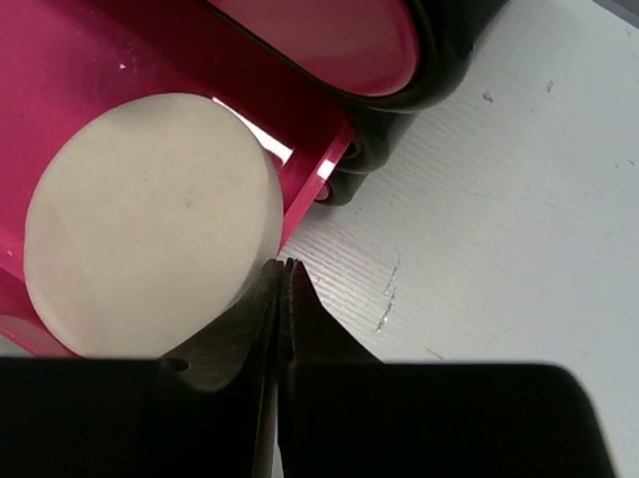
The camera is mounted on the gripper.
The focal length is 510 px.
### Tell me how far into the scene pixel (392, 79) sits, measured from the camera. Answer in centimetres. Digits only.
11.6

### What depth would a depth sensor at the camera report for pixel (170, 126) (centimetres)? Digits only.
16.4

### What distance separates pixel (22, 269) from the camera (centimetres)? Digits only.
17.8

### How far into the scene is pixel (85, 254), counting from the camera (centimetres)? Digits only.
16.2

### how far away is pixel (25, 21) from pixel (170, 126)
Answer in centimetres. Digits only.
7.6

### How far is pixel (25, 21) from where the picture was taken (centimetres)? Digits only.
18.1

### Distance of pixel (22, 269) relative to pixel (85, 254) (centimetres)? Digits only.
3.4

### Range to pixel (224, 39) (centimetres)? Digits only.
17.9

